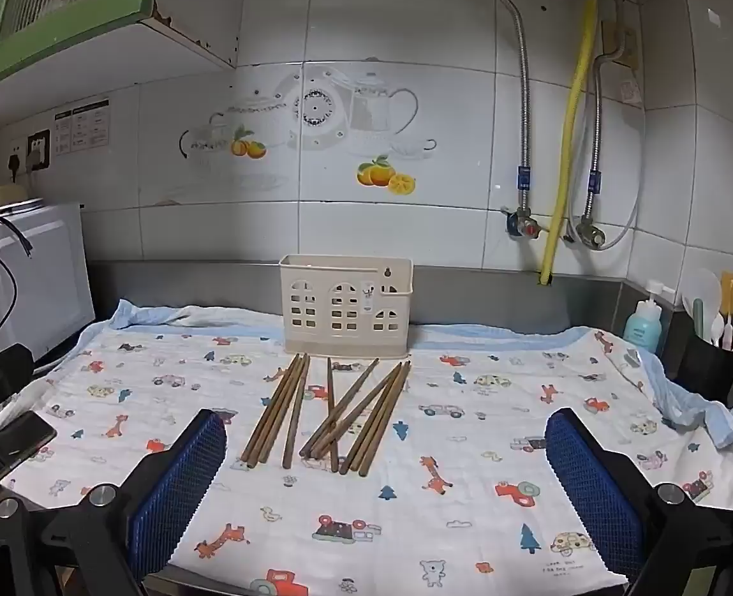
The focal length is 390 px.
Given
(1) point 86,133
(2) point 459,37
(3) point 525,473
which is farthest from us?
(1) point 86,133

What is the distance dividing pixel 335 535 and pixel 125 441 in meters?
0.267

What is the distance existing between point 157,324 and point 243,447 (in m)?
0.401

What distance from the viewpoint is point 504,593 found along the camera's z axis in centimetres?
22.5

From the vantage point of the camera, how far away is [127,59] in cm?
42.6

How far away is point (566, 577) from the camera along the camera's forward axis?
8.98 inches

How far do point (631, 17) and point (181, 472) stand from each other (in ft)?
3.074

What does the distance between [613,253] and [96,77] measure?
102.0 centimetres

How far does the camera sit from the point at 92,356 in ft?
1.767

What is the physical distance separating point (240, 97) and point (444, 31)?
1.227 feet

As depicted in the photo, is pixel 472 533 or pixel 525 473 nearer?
pixel 472 533

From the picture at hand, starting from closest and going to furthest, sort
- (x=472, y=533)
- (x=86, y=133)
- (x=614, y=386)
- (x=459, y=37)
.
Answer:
(x=472, y=533)
(x=614, y=386)
(x=459, y=37)
(x=86, y=133)

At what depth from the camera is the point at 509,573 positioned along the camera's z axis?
0.797ft

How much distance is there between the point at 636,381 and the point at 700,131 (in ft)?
1.411

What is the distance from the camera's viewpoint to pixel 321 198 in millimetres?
660

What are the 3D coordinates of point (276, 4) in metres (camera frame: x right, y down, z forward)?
(-0.165, -0.520, 0.542)

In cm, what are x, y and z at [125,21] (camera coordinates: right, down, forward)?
(-27.0, -30.5, 29.2)

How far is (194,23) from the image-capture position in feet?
1.311

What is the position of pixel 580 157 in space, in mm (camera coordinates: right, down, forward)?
(390, -259, 610)

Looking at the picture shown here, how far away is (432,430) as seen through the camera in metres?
0.432

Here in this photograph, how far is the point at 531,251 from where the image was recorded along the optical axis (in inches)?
26.81

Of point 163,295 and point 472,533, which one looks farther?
point 163,295

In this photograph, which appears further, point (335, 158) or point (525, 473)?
point (335, 158)
